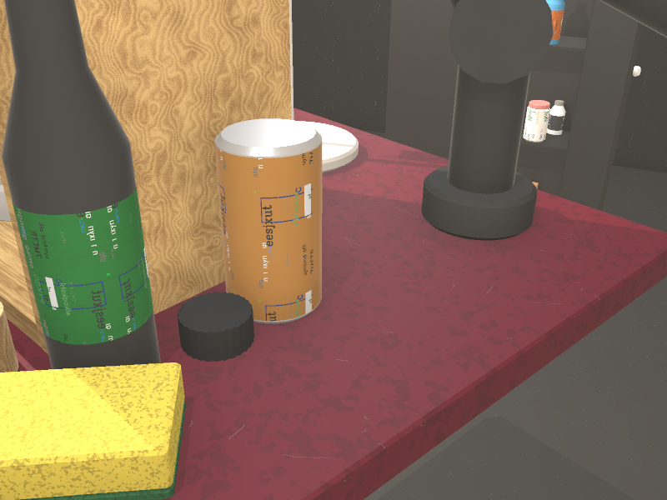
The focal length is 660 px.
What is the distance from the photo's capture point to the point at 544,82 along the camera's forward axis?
228.7cm

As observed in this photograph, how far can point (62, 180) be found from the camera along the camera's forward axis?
304mm

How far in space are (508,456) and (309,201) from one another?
3.796 ft

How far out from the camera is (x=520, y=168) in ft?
8.043

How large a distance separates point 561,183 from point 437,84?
0.536 meters

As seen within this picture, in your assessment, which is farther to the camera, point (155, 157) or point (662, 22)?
point (662, 22)

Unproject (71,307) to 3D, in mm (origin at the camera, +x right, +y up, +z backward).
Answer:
(-134, -29, -335)

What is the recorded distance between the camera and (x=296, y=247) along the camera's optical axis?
1.345 ft

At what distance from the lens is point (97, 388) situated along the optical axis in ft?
1.080

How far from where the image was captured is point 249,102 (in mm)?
446

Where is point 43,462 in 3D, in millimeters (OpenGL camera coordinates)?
(-127, -93, -288)

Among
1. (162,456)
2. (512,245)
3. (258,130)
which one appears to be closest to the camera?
(162,456)

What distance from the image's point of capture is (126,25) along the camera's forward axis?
0.362 meters

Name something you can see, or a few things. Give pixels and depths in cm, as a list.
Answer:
- cap [216,326]: 39.5 cm
- can [272,216]: 39.4 cm

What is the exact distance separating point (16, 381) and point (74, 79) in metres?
0.154

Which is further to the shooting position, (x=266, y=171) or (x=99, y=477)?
(x=266, y=171)

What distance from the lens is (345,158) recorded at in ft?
2.273

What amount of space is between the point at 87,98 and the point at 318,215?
0.160 metres
